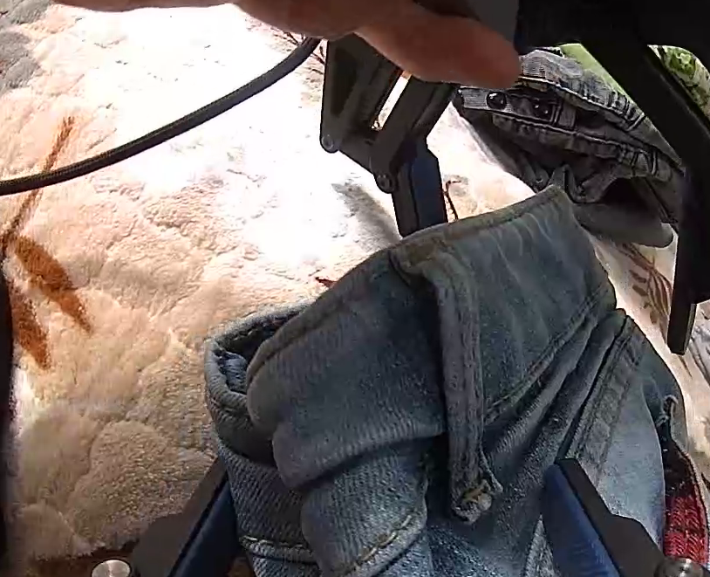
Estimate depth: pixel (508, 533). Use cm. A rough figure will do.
Roughly 10 cm from the viewpoint.
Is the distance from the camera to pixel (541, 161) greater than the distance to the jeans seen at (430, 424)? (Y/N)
Y
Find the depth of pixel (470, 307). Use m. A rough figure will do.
Maybe 0.10 m.
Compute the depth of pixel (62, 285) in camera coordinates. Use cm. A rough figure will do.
Maybe 14 cm.
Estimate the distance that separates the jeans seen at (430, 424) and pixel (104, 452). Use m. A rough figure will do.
About 0.08 m, straight-line.
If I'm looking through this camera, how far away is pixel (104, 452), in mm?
Looks like 117 mm.
